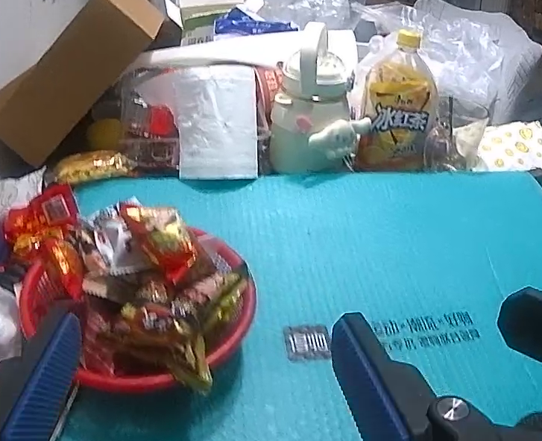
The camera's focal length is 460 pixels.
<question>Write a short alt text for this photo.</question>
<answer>A robot gripper's view of a cluttered table with wrapped snacks in a round container and various items along the back.</answer>
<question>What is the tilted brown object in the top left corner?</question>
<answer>A cardboard box</answer>
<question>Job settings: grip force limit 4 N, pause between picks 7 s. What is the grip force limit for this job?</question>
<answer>The grip force limit is 4 N.</answer>
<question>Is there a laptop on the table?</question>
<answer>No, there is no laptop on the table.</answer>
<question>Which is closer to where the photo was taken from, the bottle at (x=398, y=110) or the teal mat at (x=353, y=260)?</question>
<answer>The teal mat is closer.</answer>
